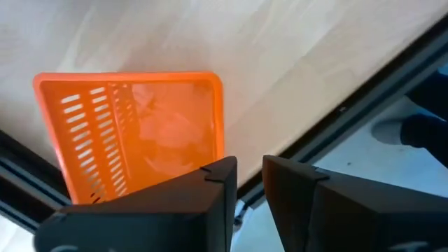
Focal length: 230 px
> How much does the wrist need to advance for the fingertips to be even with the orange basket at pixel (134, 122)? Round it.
approx. 0.13 metres
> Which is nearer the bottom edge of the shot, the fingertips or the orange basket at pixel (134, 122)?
the fingertips
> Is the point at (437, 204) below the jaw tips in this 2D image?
yes
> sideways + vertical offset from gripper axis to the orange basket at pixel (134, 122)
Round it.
left 0.11 metres and down 0.02 metres
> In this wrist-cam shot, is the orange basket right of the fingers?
no
